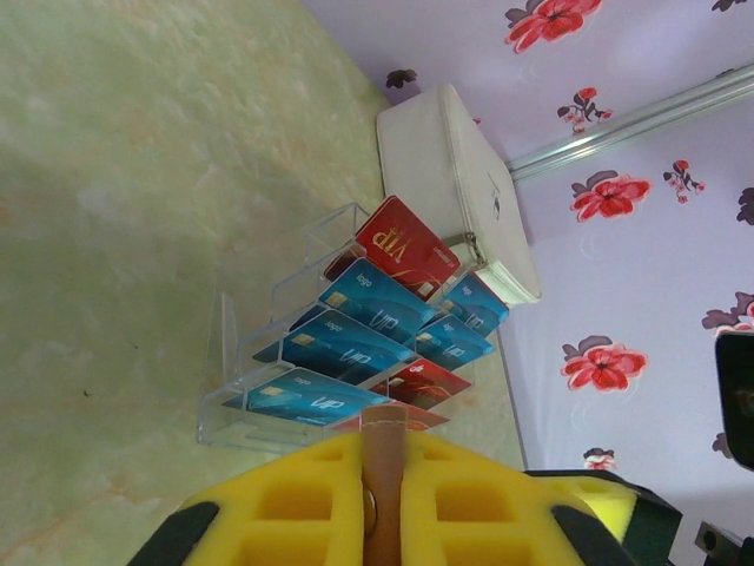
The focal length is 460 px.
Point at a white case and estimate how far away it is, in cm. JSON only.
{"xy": [441, 165], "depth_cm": 47.8}
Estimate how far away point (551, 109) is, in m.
0.716
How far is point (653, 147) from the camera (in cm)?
74.3
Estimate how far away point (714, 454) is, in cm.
61.5
